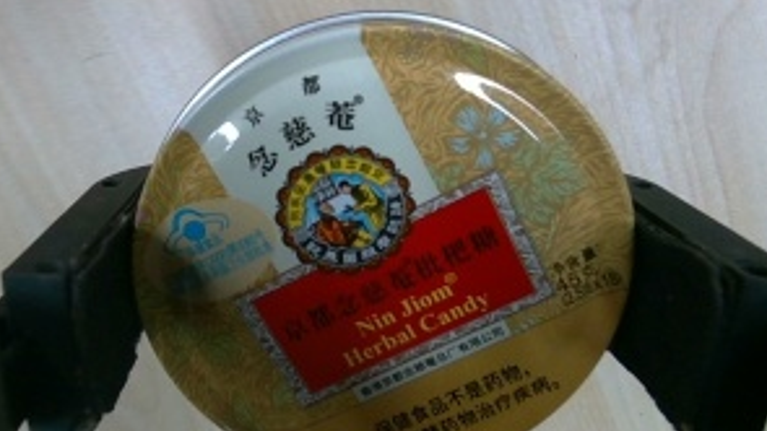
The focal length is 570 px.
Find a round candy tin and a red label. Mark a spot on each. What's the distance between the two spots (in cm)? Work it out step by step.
Round candy tin: at (383, 245), depth ≈ 6.9 cm
Red label: at (347, 318), depth ≈ 7.1 cm
Gap in the image plane ≈ 1.0 cm
Depth gap = 7.1 − 6.9 = 0.2 cm
Distance = √(gap in the image plane² + depth gap²) = √(1.0² + 0.2²) = 1.0 cm
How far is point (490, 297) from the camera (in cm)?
7.1
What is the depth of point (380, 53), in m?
0.063
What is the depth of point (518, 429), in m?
0.076
